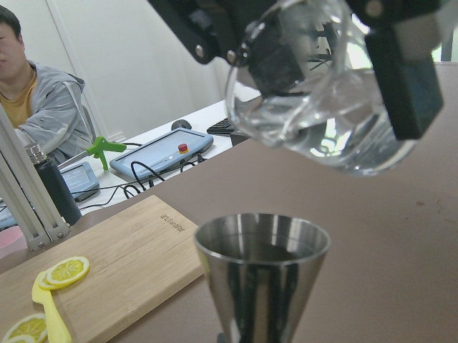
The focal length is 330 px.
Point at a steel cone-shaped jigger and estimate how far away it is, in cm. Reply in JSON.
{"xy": [252, 294], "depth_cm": 10.1}
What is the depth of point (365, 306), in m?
0.35
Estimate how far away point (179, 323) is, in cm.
38.5
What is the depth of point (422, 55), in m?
0.10
